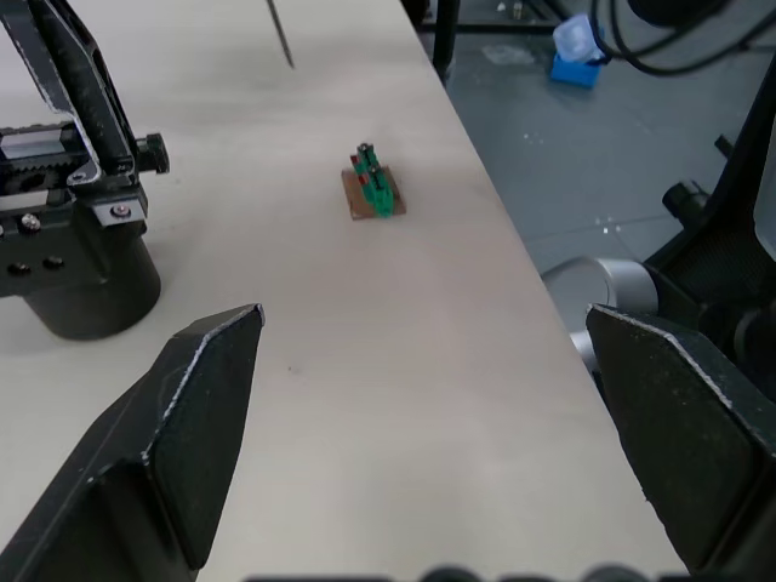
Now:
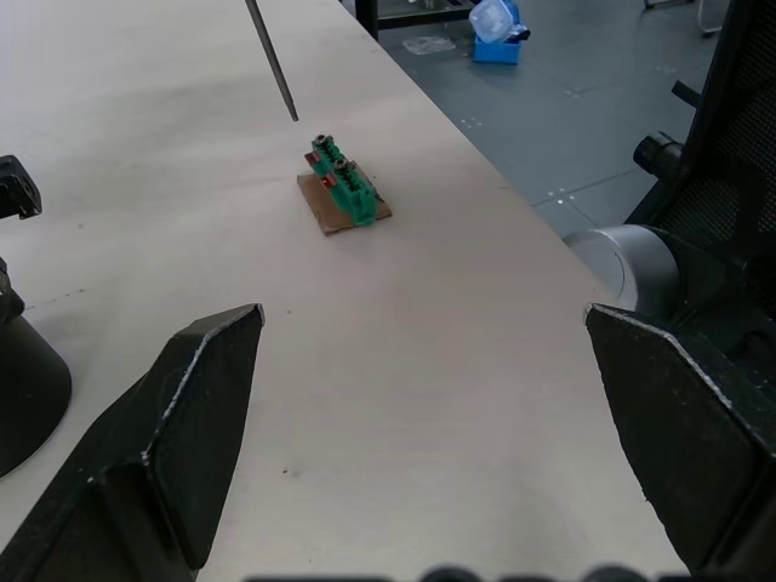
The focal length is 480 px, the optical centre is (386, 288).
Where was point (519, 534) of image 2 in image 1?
[431, 437]
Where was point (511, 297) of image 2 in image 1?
[476, 289]
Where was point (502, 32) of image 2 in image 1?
[584, 53]
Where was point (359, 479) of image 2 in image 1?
[336, 384]
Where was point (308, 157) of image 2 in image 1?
[352, 157]
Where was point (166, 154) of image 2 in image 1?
[247, 136]
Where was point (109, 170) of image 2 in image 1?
[203, 142]
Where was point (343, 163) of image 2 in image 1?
[376, 168]
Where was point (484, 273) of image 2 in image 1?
[462, 268]
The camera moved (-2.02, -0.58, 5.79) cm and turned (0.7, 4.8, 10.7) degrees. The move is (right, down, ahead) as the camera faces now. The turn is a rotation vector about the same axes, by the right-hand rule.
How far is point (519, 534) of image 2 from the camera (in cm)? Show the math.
Match in image 1: (431, 437)
Lens distortion: small
Without the rotation = (431, 437) rotated by (-0.7, -4.8, -10.7) degrees = (418, 435)
Shift in x = 418 − 519 = -101 px
Pixels from centre = 418 − 386 = 32 px
Depth = (focal length × move right − pixels from centre × move ahead) / shift = (480 × (-2.02) − 32 × 5.79) / (-101) = (-969.6 − 185.28) / (-101) = -1154.88 / (-101) = 11.4 cm
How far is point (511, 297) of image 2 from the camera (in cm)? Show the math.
Match in image 1: (476, 289)
Lens distortion: small
Without the rotation = (476, 289) rotated by (-0.7, -4.8, -10.7) degrees = (434, 282)
Shift in x = 434 − 511 = -77 px
Pixels from centre = 434 − 386 = 48 px
Depth = (focal length × move right − pixels from centre × move ahead) / shift = (480 × (-2.02) − 48 × 5.79) / (-77) = (-969.6 − 277.92) / (-77) = -1247.52 / (-77) = 16.2 cm
